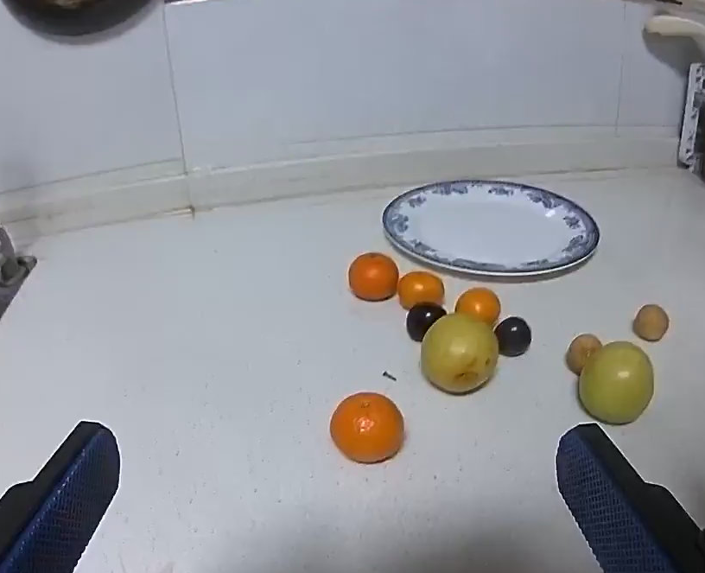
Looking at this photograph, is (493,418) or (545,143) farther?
(545,143)

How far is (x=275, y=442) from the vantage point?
0.298 metres

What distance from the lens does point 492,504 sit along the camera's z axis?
0.826 ft

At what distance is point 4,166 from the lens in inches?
21.18

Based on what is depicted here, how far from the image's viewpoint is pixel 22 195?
1.830 feet

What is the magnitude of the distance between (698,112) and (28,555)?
842 millimetres

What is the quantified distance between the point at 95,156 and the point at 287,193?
237 mm

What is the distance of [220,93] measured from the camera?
0.555m

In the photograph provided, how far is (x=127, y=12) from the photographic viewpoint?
0.476m

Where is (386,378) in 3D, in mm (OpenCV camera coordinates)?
(23, 60, 344)

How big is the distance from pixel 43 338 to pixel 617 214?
600 millimetres

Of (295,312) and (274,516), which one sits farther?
(295,312)

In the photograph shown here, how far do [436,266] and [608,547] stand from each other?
389mm

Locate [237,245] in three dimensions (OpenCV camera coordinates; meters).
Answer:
(-0.116, -0.041, 0.522)

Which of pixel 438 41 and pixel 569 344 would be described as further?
pixel 438 41

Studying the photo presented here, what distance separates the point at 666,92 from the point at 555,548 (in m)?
0.695

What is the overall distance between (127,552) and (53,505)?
0.630 feet

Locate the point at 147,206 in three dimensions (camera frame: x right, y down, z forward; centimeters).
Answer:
(-24.4, -9.4, 59.2)

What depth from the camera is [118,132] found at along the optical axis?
21.75 inches

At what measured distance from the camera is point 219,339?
0.390 meters

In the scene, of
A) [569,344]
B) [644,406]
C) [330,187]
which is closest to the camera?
[644,406]

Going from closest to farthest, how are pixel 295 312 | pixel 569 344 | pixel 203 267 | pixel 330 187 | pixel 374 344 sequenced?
pixel 569 344
pixel 374 344
pixel 295 312
pixel 203 267
pixel 330 187

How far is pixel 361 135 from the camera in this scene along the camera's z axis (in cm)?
61.2
